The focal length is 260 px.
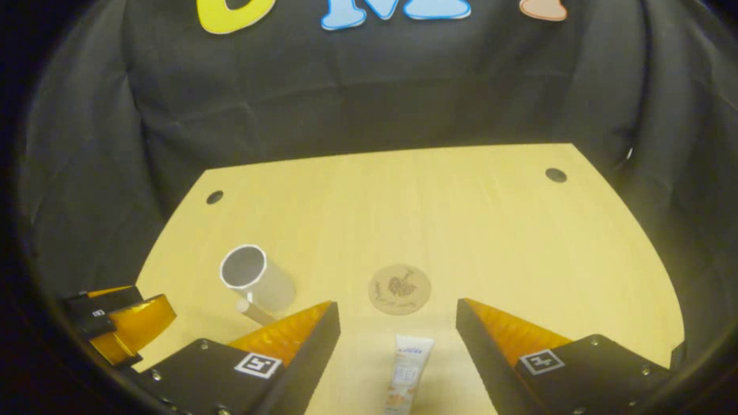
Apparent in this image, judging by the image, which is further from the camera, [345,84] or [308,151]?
[308,151]

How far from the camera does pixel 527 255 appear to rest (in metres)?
0.342

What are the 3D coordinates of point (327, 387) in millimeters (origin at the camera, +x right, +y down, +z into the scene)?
(-59, 254, 248)

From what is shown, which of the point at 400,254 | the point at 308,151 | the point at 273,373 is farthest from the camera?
the point at 308,151

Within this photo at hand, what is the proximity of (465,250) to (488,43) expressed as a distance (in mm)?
525

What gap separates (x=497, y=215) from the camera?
1.389 feet

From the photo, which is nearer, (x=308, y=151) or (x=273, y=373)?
(x=273, y=373)

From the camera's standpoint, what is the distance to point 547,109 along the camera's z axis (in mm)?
540

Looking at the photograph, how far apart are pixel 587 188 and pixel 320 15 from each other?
0.758 meters

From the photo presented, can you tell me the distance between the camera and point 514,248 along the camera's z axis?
35.9 cm

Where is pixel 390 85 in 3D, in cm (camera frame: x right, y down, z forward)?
(4.8, -33.9, 57.7)

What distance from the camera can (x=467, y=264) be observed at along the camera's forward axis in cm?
36.0

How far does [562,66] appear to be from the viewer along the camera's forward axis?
43.6 centimetres

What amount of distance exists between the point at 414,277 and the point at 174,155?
1059 millimetres

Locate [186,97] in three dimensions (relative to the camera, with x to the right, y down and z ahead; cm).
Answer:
(-63.1, -41.7, 64.9)

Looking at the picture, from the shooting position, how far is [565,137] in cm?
58.8

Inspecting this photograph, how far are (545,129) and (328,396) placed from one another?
0.831 meters

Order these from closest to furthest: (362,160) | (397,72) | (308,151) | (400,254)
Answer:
(400,254) < (397,72) < (362,160) < (308,151)

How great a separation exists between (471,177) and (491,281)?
0.280m

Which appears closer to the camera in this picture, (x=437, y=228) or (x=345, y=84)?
(x=437, y=228)

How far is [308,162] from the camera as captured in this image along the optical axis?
70.6 cm

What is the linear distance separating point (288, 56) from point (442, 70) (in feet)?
1.278

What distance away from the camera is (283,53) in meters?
0.540
